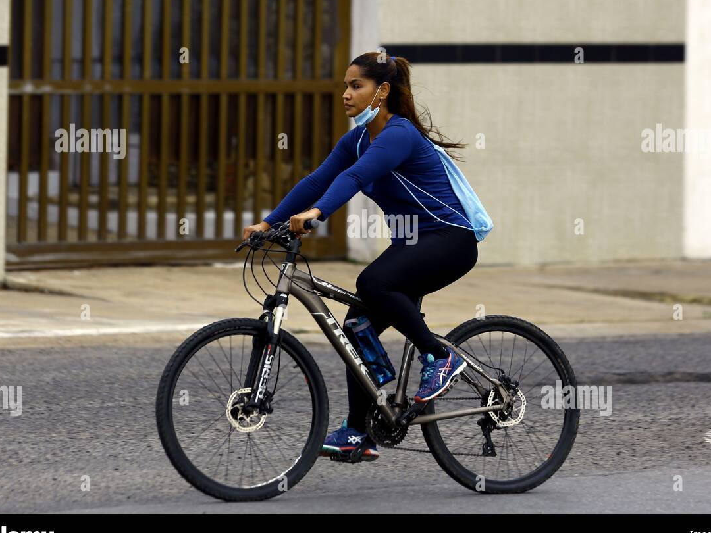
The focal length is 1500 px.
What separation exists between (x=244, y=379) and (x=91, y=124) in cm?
813

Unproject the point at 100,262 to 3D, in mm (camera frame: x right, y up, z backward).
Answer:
(-2331, 33, -13779)

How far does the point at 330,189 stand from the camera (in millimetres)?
5767

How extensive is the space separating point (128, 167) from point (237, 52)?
1.55 metres

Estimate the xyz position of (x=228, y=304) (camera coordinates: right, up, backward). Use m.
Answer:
(-1.01, -0.30, -11.99)

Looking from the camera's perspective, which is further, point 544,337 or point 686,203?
point 686,203

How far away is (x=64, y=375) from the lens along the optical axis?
343 inches

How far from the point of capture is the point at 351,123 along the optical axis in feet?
48.6

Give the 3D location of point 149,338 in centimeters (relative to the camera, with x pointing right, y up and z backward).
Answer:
(-140, -49, -1027)

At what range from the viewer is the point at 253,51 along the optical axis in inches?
567

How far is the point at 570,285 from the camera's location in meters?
13.7

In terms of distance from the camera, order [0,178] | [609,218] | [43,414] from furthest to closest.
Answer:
[609,218] > [0,178] > [43,414]

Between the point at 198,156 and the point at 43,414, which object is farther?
the point at 198,156

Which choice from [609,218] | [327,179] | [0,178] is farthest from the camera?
[609,218]

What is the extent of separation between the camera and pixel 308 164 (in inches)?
579

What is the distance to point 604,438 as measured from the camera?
7.31 m

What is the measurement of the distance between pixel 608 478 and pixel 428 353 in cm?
105

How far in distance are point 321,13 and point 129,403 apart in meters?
7.49

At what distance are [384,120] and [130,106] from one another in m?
8.01

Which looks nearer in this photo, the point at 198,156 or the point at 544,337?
the point at 544,337

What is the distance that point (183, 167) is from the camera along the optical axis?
554 inches

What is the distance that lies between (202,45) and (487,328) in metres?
8.42

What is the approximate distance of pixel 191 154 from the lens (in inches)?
556
